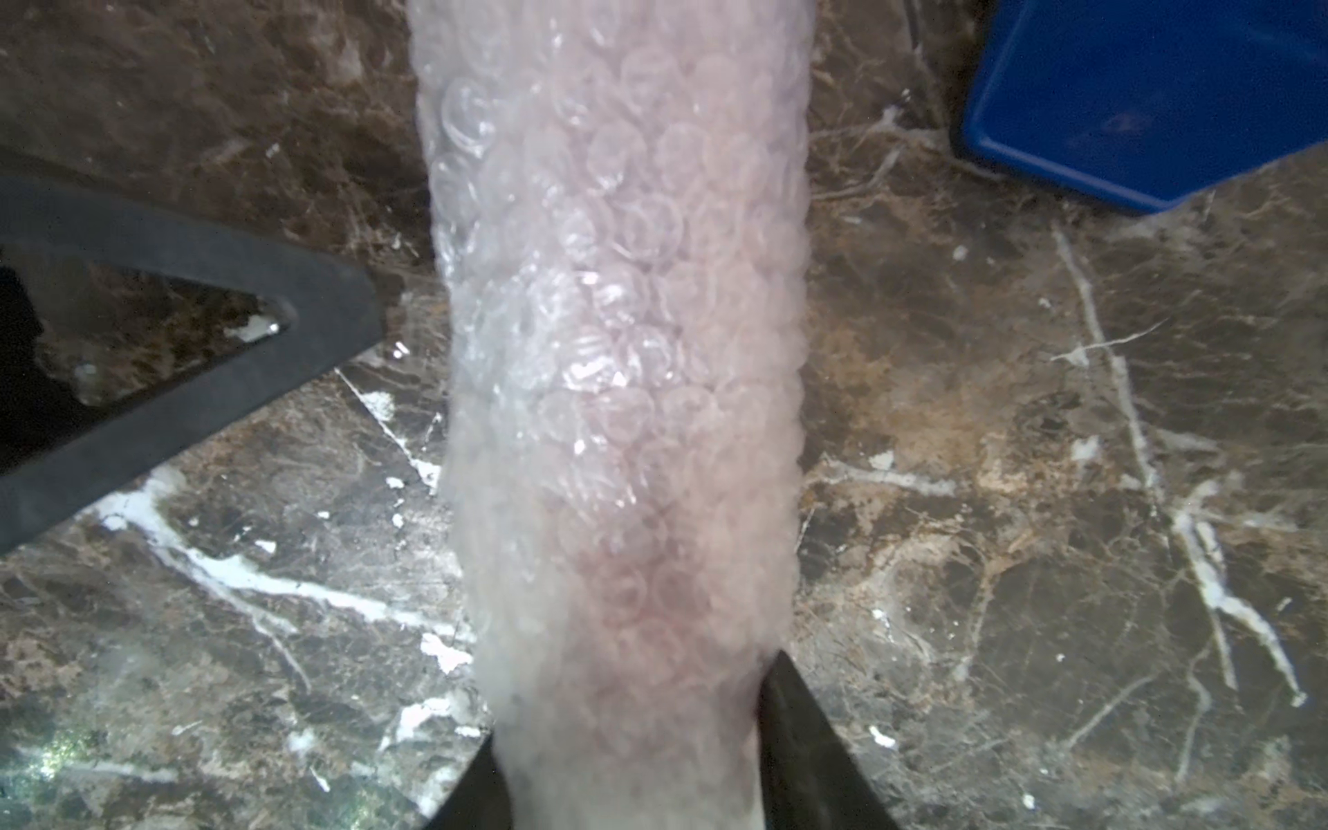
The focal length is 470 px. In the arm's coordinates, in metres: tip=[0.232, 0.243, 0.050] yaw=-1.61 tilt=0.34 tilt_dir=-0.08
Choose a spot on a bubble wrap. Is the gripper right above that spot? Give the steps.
Bubble wrap: at (615, 125)
Going straight down, the gripper lands at: (662, 572)
Gap right in the image ≈ -0.009 m
Gap up in the image ≈ 0.092 m
Image right, in the arm's axes = (cos(yaw), sin(yaw)) = (cos(-1.61), sin(-1.61)) = (-0.039, -0.999)
Image up, in the arm's axes = (-sin(yaw), cos(yaw)) = (0.999, -0.039)
Move = gap right × image right + gap up × image up = -0.009 × (-0.039, -0.999) + 0.092 × (0.999, -0.039) = (0.092, 0.005) m
Target = tip + move = (0.232, 0.243) + (0.092, 0.005) = (0.324, 0.248) m
Length of the move = √(0.092² + 0.005²) = 0.092 m
Lined up (within 0.02 m)? 0.092 ≥ 0.02, so no
